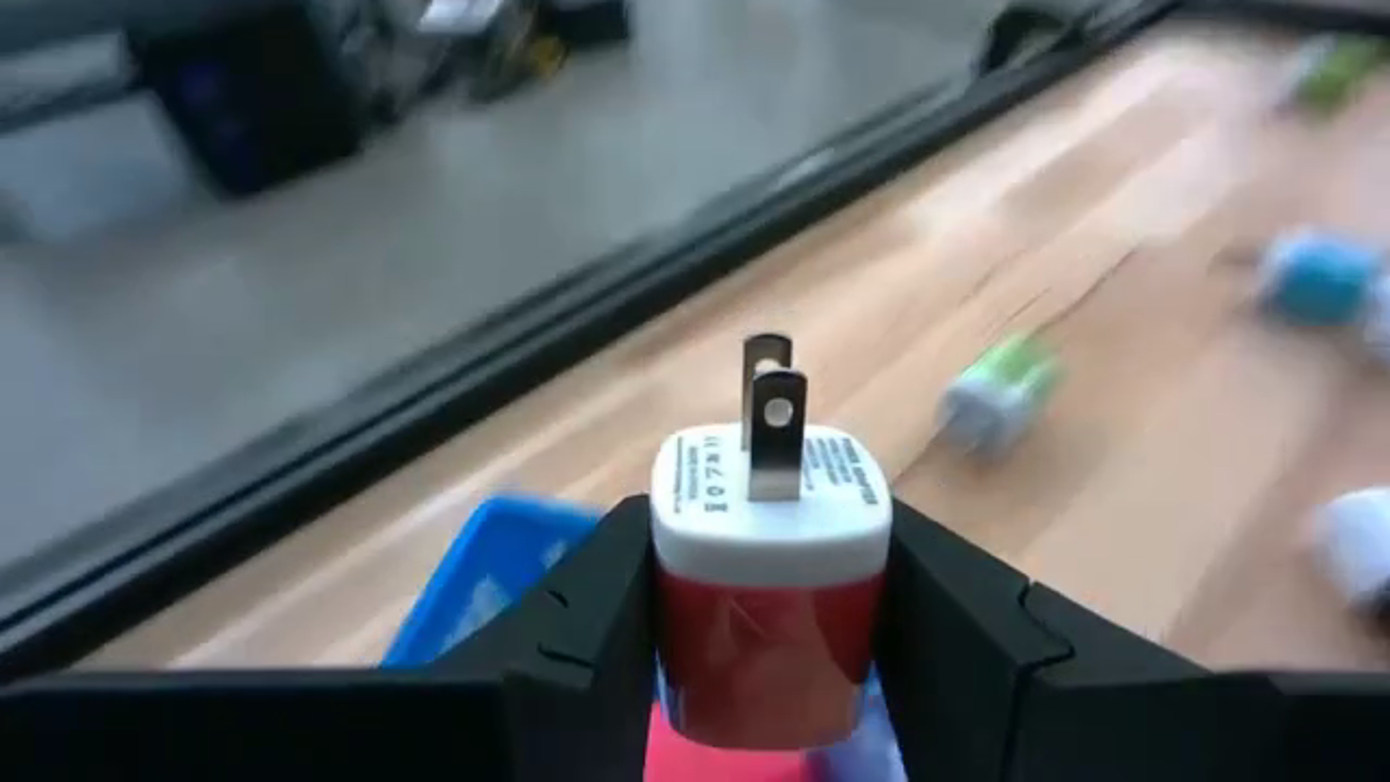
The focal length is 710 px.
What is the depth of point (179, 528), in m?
0.24
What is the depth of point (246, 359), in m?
1.65
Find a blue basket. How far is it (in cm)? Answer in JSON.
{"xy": [524, 531], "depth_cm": 18.8}
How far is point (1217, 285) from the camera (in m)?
0.33
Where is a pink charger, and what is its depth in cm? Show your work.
Pixel: (769, 487)
Endpoints: (657, 548), (889, 535)
Size in pixels = sqrt((889 - 657)^2 + (548 - 535)^2) = 232 px
Real size: about 2.7 cm
Depth = focal length * real size / size in pixels = 710 * 2.7 / 232 = 8.3 cm
